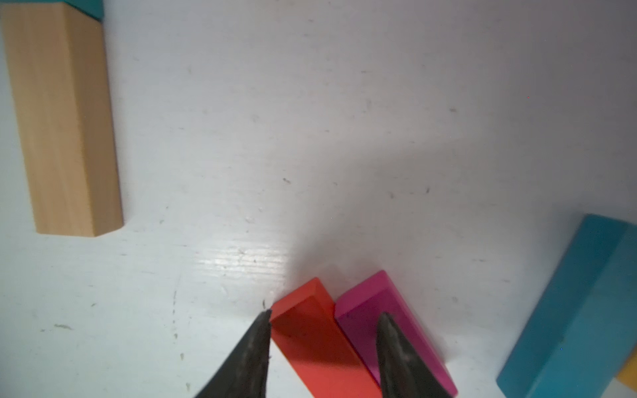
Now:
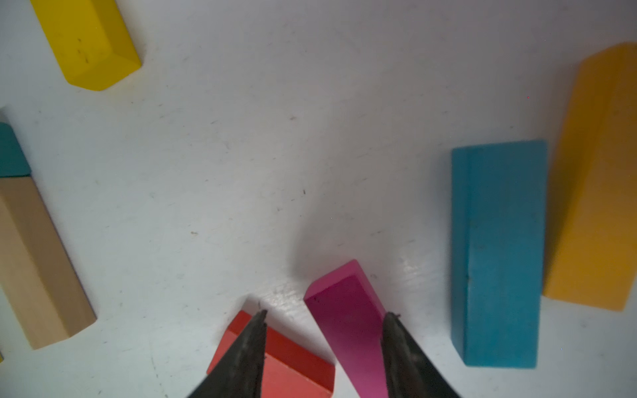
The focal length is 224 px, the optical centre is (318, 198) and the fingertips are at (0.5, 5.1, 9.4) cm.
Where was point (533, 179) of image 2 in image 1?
out of view
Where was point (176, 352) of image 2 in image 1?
[208, 296]
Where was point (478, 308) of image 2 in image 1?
[554, 369]
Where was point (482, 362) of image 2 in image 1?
out of view
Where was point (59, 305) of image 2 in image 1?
[94, 195]
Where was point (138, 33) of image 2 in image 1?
out of view
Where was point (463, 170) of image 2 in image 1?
[598, 240]
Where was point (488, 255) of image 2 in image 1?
[592, 326]
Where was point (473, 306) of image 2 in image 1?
[551, 367]
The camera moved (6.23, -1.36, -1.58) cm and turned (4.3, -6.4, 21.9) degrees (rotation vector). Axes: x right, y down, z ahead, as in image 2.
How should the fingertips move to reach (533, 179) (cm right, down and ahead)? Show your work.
In image 1: out of view, so can't triangulate
Depth by eye ≈ 8.4 cm
Right of the camera ≈ 8.2 cm
Down from the camera ≈ -0.6 cm
From the fingertips = (right, down, depth) − fingertips = (8.2, -0.6, 8.4) − (0.5, 5.1, 9.4) = (7.7, -5.7, -1.0) cm
If I closed now, would that point be between the fingertips? no
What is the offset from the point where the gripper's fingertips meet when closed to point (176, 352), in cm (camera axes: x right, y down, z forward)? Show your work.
In image 1: (208, 296)
Lens distortion: small
Corrected for the turn = (208, 296) rotated by (-4.3, 6.4, -21.9) degrees = (280, 342)
Shift in x = 280 − 176 = 104 px
Pixels from centre = 280 − 318 = -38 px
Depth = (focal length × move right − pixels from centre × move ahead) ÷ shift = (224 × 6.23 − (-38) × (-1.58)) ÷ 104 = (1395.52 − 60.04) ÷ 104 = 1335.48 ÷ 104 = 12.8 cm
Right of the camera ≈ -8.1 cm
Down from the camera ≈ 8.2 cm
From the fingertips = (right, down, depth) − fingertips = (-8.1, 8.2, 12.8) − (0.5, 5.1, 9.4) = (-8.6, 3.1, 3.4) cm
If I closed now, would that point be between the fingertips? no
